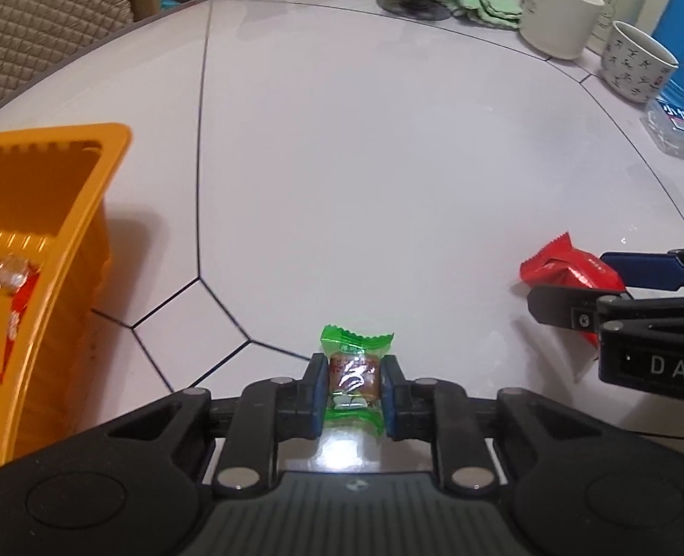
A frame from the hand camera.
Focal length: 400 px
**Question:** How far away from the viewer does pixel <662, 161> sit? Use millimeters. No need to be exact.
**Answer:** About 278 millimeters.

**Question:** Who is nearer to the camera, pixel <488, 267> or pixel <446, 396>?
**Answer:** Should be pixel <446, 396>.

**Question:** Measure how much further back pixel <106, 416> is relative to pixel <638, 359>. Use millimeters. No need to be exact.
**Answer:** That's about 60 millimeters.

**Question:** Estimate the distance between the camera and pixel <522, 399>. Use millimeters. No need to be exact.
**Answer:** Its depth is about 88 millimeters.

